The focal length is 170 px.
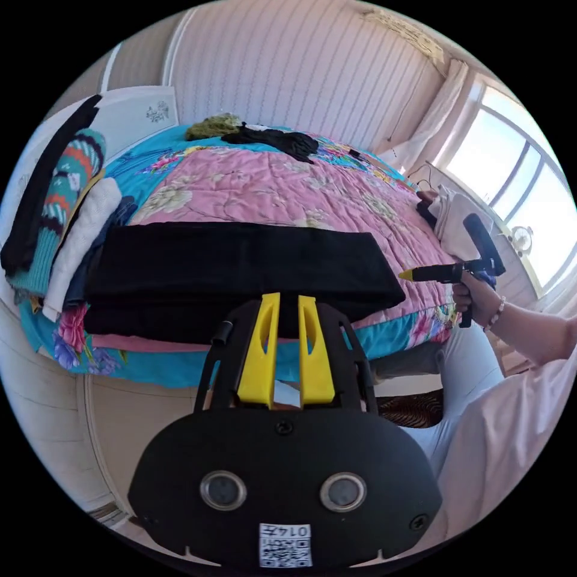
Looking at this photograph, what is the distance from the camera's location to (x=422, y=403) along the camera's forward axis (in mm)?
418

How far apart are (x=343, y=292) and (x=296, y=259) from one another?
0.393 feet

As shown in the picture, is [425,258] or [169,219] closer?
[169,219]

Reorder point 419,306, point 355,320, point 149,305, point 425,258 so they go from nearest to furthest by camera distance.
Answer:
point 149,305
point 355,320
point 419,306
point 425,258

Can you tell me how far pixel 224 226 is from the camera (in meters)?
0.347

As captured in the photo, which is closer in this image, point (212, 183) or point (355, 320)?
point (355, 320)

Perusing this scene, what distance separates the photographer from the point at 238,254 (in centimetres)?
32.4

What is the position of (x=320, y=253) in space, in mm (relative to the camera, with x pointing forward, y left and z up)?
(387, -68, 95)

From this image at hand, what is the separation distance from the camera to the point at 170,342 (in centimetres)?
26.3

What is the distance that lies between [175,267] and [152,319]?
10.3 centimetres

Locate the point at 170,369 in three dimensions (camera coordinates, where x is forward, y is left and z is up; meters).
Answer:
(0.271, 0.244, -0.152)

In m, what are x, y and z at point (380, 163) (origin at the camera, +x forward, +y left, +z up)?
(1.530, -1.076, 1.577)

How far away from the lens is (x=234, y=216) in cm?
41.2

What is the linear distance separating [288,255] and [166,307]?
259 mm

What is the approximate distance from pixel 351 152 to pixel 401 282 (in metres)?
1.683

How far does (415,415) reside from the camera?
0.391 m

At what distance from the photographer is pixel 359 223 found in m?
0.571

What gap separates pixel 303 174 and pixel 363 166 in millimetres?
857

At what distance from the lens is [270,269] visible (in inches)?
12.87

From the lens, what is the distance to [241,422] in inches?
1.83

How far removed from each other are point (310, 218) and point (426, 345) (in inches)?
28.57

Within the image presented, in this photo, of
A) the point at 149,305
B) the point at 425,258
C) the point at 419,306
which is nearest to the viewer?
the point at 149,305

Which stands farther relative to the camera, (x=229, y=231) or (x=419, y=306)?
(x=419, y=306)
